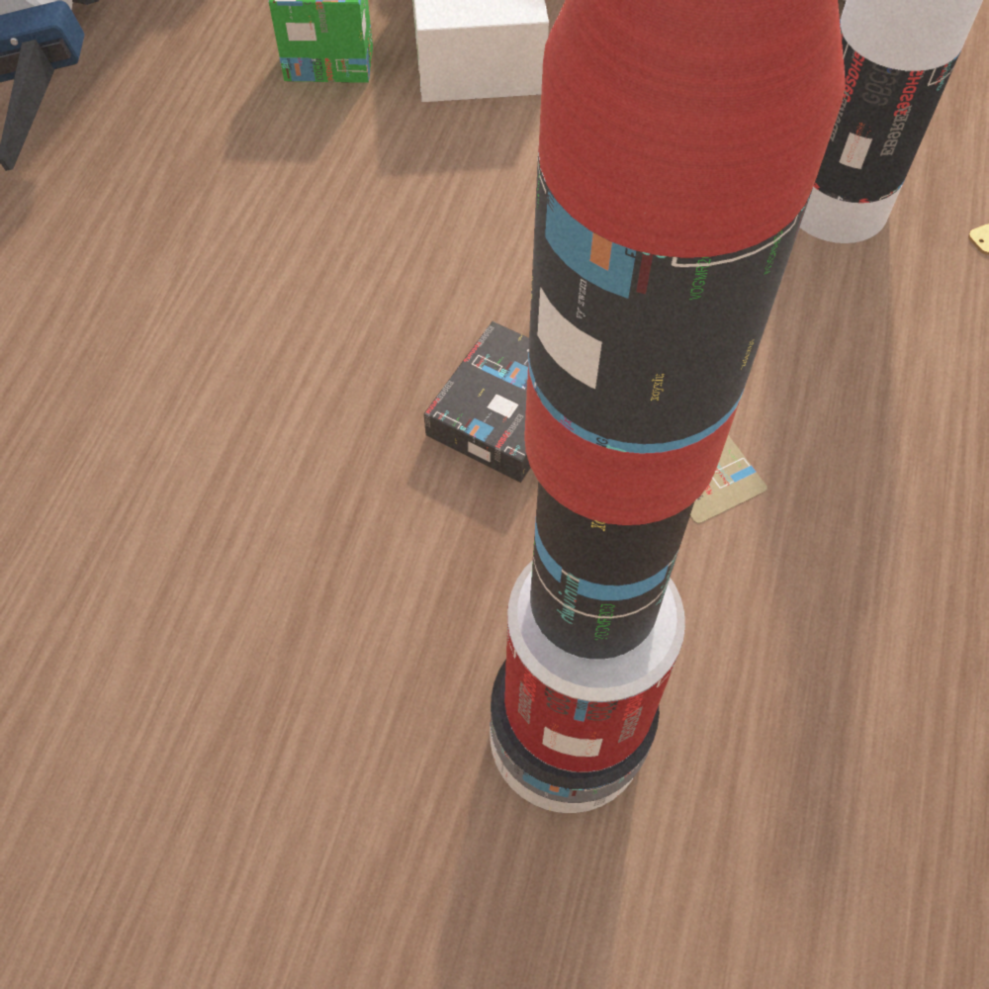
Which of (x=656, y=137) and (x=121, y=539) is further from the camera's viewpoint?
(x=121, y=539)

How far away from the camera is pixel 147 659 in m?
0.637

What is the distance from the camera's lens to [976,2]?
2.100 ft

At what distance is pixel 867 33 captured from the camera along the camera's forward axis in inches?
26.03

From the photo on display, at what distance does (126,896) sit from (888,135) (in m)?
0.641

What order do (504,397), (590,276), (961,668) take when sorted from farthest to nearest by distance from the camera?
(504,397)
(961,668)
(590,276)

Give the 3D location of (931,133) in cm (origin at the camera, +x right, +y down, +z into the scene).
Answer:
(33.8, -28.0, 85.4)

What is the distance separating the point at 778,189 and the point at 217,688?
495 millimetres

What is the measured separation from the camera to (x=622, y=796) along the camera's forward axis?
0.598m

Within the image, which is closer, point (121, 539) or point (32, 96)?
point (121, 539)

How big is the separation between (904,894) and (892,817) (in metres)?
0.040

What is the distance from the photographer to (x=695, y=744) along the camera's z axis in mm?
613

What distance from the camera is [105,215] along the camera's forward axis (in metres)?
0.809

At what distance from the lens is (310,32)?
0.840m

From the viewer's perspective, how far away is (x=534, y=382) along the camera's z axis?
0.976 feet

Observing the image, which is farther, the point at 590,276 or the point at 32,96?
the point at 32,96

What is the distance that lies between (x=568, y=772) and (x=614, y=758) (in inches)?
1.10

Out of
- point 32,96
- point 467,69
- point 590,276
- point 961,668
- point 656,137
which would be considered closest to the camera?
point 656,137

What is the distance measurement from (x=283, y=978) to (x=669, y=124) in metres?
0.489

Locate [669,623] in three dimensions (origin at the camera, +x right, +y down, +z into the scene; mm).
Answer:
(72, 53, 454)

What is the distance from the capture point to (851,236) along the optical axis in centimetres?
79.2

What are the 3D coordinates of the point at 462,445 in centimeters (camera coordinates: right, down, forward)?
(-2.0, -3.1, 69.7)

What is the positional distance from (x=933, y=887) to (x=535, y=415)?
41.2 centimetres
